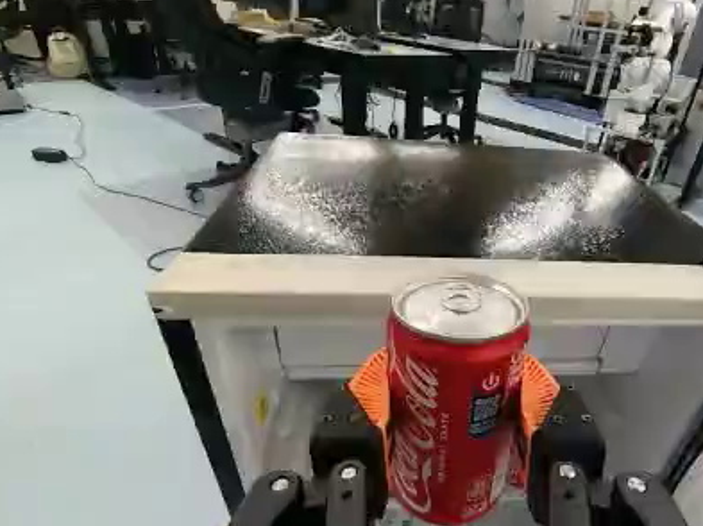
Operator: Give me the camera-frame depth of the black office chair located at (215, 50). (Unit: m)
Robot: 2.02
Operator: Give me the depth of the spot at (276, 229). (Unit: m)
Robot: 0.37
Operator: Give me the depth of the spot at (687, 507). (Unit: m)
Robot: 0.27
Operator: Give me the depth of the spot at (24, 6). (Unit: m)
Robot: 5.26
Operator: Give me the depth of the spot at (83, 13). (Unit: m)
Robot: 4.84
